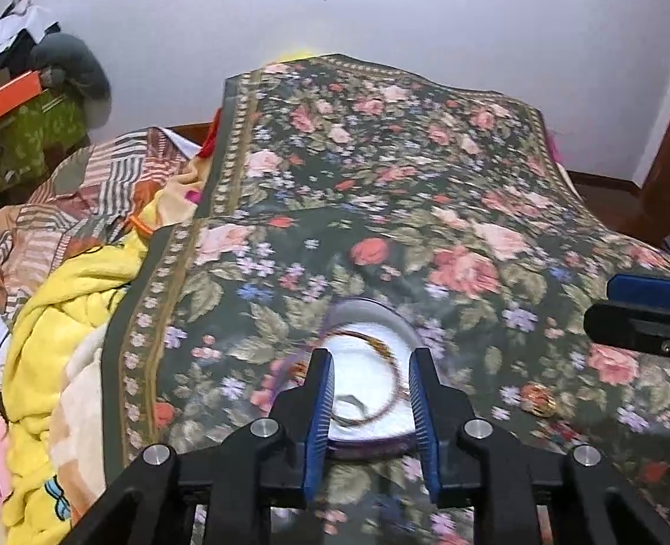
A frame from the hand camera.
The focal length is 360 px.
[request] How far away from the viewer does pixel 592,329 sit in centimetres? No need to be exact.
[reply] 12 cm
[request] Quick check: how far is pixel 588,60 from pixel 625,372 in centimetres? No need to be exact.
[reply] 178 cm
[request] Next, the distance between pixel 539,358 and pixel 346,481. I need it in centimetres. No need to be exact.
[reply] 17 cm
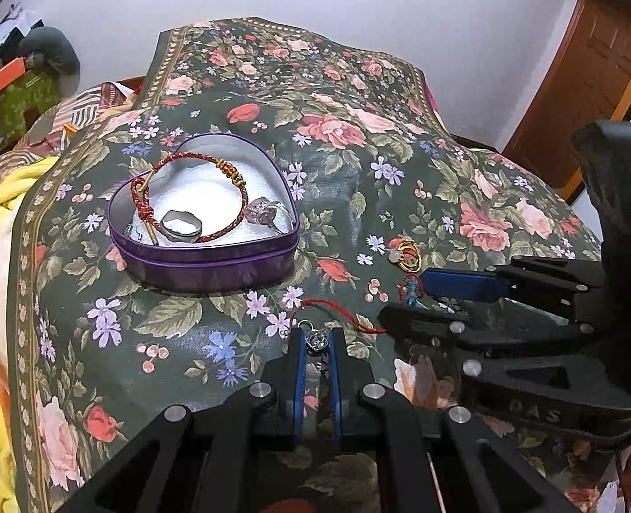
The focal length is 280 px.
[request] How far away from the viewer does pixel 349,298 sit in centimetres? No need to be exact.
[reply] 15 cm
[request] Quick check: how far is pixel 297,281 from pixel 505,332 in centimetres? No need to be exact.
[reply] 11 cm
[request] Next, the distance between pixel 372,323 and pixel 436,174. I need it in centimetres. No need to be exact.
[reply] 16 cm
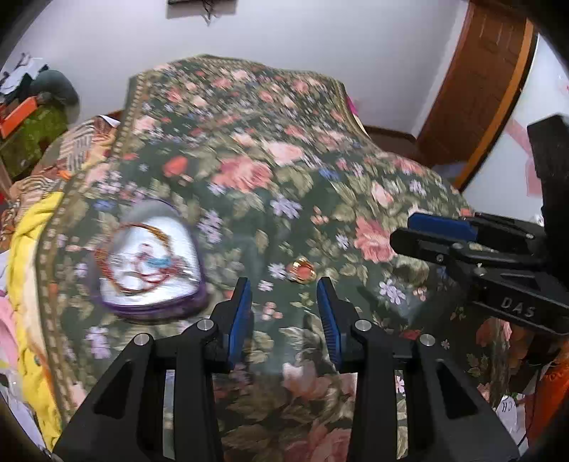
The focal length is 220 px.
[request] How far away from the viewer does pixel 399,302 sit in centimetres? No need to be exact.
[reply] 18 cm
[request] Quick check: how far is pixel 397,281 from pixel 351,275 in centimetres? No need to be exact.
[reply] 5 cm
[request] Next, the distance between pixel 208,294 and pixel 399,302. I need it in centimetres. No need to be exact.
[reply] 17 cm
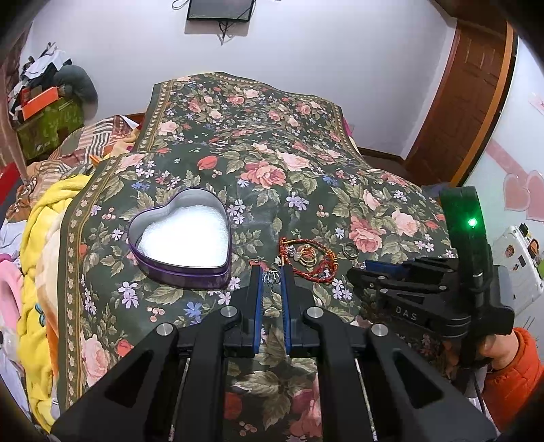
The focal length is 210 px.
[request] How far away from the viewer does pixel 379,67 sit in centimetres? No need to be exact.
[reply] 122 cm
[request] Quick check: how far is pixel 218,118 from pixel 133,97 in centimetres? No need to be exact.
[reply] 111 cm
[request] Next, the distance between pixel 143,182 and pixel 313,80. I need it in centimetres. No need to be exact.
[reply] 152 cm
